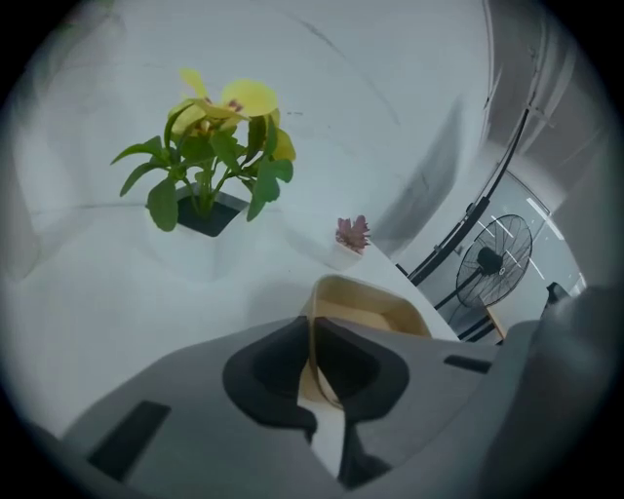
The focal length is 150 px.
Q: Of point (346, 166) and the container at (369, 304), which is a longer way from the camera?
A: point (346, 166)
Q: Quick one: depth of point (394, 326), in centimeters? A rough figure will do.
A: 17
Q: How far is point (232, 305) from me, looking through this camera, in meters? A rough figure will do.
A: 0.12
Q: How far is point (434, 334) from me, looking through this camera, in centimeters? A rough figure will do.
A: 23
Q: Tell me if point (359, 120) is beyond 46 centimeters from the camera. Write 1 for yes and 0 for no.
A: 0
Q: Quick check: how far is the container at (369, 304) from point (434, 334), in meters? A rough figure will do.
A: 0.24
